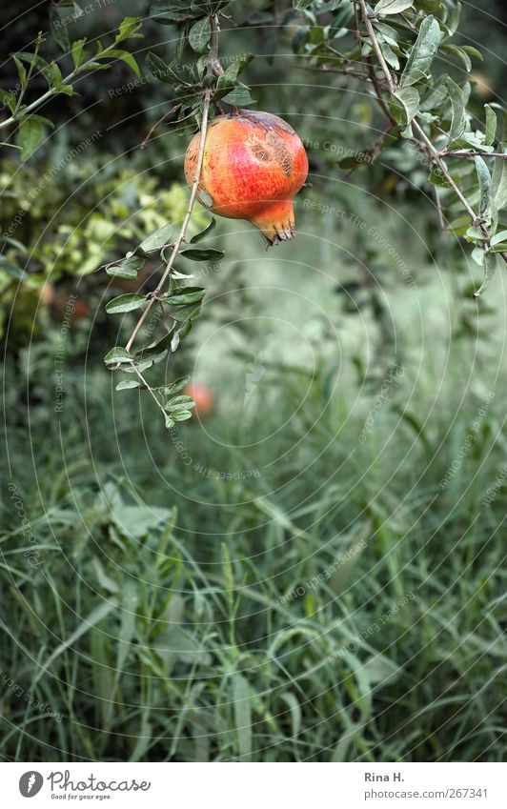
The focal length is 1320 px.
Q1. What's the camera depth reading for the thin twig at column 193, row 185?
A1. about 90.1 centimeters

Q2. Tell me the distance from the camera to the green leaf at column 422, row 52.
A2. about 93.4 centimeters

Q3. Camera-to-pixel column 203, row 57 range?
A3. about 95.4 centimeters

